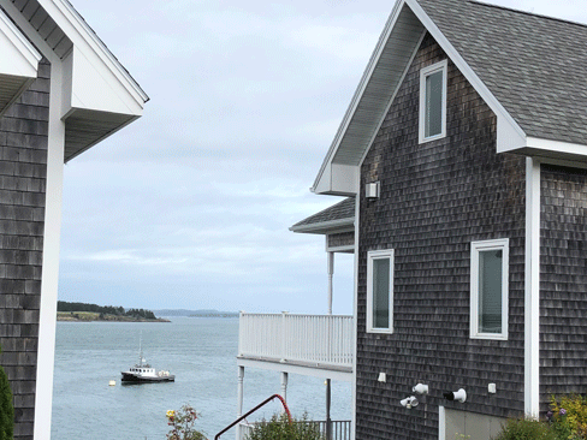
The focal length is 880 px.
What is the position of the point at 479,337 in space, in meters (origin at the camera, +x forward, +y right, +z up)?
(12.73, 2.67, -1.69)

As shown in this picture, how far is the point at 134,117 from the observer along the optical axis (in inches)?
338

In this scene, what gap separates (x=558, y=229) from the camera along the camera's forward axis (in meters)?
12.1

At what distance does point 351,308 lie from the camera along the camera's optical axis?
16.0 m

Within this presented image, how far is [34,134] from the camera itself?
8.95 m

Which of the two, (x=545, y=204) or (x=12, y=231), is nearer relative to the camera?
(x=12, y=231)

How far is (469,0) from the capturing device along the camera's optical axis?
1470 cm

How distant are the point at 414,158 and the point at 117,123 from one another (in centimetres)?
665

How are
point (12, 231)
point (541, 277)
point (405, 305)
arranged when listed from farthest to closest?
1. point (405, 305)
2. point (541, 277)
3. point (12, 231)

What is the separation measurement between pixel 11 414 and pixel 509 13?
11.0 meters

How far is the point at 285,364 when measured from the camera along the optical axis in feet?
59.0

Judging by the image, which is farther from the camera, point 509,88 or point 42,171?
point 509,88

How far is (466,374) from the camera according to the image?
12963 mm

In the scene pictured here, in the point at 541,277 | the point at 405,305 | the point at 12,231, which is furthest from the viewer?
the point at 405,305

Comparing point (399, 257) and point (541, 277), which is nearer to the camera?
point (541, 277)

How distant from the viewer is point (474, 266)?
12944 mm

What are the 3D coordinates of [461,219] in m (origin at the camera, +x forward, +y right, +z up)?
(13.30, 2.52, 0.01)

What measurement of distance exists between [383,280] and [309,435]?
6.95 metres

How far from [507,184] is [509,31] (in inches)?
122

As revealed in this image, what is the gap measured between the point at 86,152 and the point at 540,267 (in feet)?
20.2

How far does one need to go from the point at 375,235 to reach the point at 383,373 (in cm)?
236

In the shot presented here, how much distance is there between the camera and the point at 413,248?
14.3 m

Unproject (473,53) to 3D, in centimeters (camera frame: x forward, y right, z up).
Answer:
(1303, 265, 245)
